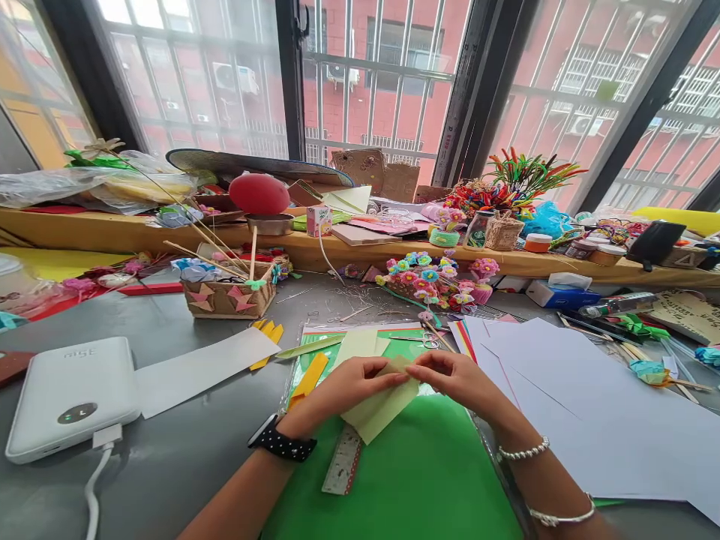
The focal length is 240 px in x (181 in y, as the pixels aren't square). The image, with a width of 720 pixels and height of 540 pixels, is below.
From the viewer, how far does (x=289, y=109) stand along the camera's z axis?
962 mm

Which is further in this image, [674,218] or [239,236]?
[674,218]

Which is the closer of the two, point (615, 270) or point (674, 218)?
point (615, 270)

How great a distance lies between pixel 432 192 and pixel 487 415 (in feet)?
3.051

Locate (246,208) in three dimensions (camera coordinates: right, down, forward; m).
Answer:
(-0.237, -0.177, 0.568)

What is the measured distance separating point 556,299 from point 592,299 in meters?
0.112

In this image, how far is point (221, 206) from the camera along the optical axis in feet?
2.295

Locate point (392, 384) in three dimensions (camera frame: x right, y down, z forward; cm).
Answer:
(3.7, 16.8, 26.3)

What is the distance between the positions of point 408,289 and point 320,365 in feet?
0.878

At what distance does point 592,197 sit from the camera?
952 millimetres

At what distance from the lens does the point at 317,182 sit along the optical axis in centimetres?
96.4

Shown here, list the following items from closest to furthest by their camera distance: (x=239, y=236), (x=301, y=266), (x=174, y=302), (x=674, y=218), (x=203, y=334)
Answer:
(x=203, y=334) → (x=174, y=302) → (x=239, y=236) → (x=301, y=266) → (x=674, y=218)

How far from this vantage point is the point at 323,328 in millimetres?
434

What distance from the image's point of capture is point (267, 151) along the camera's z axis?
1137 mm

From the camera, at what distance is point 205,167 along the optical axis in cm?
91.9

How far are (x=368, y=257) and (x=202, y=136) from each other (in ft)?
3.864

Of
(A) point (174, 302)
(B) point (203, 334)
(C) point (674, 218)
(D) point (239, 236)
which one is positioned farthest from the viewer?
(C) point (674, 218)

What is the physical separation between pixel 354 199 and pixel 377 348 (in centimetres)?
72.0

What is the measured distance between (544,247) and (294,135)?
1.087m

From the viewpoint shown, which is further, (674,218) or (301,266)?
(674,218)

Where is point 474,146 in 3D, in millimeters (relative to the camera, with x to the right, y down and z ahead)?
(477, -692, 907)

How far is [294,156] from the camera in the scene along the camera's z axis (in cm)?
105.8

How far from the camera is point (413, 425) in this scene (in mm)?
270
